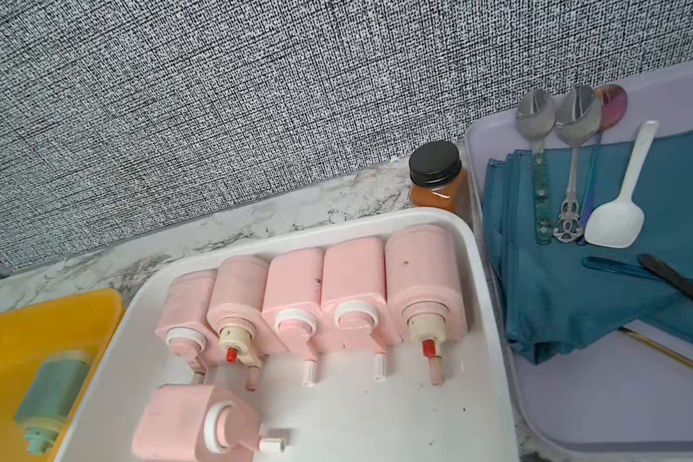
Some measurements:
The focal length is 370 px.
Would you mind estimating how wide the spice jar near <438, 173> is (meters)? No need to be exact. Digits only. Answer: 0.05
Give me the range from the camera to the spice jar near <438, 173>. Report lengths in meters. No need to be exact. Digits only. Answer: 0.31
